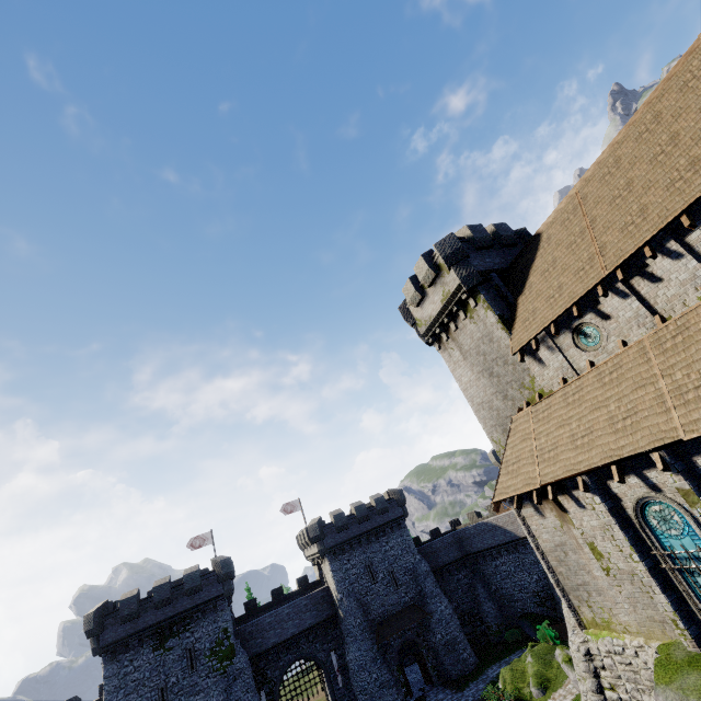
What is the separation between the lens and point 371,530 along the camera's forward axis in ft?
127

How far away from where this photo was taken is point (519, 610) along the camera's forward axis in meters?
36.9

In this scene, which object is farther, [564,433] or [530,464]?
[530,464]

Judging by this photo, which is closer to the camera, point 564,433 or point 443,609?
point 564,433

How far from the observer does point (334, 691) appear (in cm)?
3356

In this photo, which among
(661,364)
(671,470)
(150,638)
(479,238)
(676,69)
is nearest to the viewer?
(671,470)

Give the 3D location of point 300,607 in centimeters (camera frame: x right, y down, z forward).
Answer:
(-512, 2638, 3600)

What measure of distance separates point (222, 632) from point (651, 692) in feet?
105

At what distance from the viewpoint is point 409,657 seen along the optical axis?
4019 centimetres

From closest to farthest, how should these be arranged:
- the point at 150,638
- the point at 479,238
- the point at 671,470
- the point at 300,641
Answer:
1. the point at 671,470
2. the point at 479,238
3. the point at 150,638
4. the point at 300,641

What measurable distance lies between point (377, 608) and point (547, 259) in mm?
35913

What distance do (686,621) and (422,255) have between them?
19955mm

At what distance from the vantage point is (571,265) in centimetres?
1606

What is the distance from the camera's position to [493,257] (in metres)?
21.9

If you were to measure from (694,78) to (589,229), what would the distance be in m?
5.54

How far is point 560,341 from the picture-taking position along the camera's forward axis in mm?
16578

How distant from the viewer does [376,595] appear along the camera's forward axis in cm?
3581

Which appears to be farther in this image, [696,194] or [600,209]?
[600,209]

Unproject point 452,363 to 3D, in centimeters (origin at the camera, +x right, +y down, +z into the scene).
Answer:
(699, 86, 2392)

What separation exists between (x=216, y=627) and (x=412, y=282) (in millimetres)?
34597

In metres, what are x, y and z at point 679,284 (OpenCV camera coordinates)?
(11.32, -2.28, 12.05)

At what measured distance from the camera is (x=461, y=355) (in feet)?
75.4

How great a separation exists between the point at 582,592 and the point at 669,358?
408 inches
